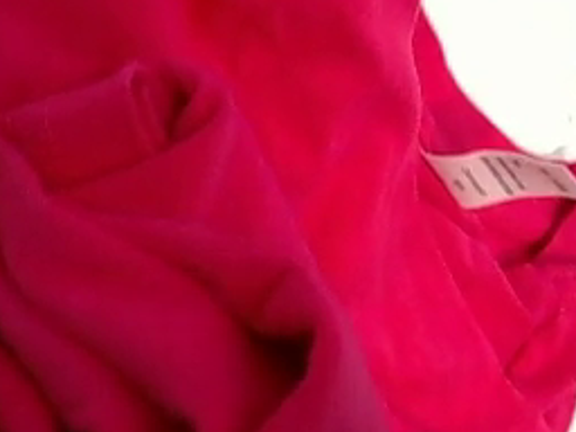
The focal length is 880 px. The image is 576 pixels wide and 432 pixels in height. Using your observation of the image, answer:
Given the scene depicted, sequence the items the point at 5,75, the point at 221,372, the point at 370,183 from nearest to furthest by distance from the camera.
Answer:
the point at 221,372 < the point at 5,75 < the point at 370,183

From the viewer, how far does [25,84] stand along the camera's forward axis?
0.139m

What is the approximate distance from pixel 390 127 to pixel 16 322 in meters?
0.087

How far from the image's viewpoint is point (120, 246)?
0.122m

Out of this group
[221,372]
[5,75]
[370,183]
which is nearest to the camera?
[221,372]

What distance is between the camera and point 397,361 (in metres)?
0.197

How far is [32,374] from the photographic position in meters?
0.119

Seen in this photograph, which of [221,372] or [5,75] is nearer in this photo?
[221,372]

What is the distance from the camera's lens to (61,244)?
0.121m

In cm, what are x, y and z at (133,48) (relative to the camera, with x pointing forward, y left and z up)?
(14.7, 2.5, 2.7)

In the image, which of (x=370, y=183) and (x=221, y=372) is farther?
(x=370, y=183)

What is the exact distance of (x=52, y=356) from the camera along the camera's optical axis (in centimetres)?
11.7

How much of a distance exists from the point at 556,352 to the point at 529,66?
0.094 meters

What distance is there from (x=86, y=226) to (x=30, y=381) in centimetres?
2.3

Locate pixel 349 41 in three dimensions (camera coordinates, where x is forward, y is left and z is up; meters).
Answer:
(0.171, -0.011, 0.031)

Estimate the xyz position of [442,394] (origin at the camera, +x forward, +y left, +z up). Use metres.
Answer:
(0.212, -0.037, -0.043)

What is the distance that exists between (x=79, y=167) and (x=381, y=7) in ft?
0.242

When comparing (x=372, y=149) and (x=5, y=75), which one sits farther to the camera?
(x=372, y=149)

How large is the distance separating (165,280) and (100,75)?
0.040m

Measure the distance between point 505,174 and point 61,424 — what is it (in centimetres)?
18.5

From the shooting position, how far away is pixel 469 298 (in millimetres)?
245

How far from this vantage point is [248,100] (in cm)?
16.3

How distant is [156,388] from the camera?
11.5 centimetres
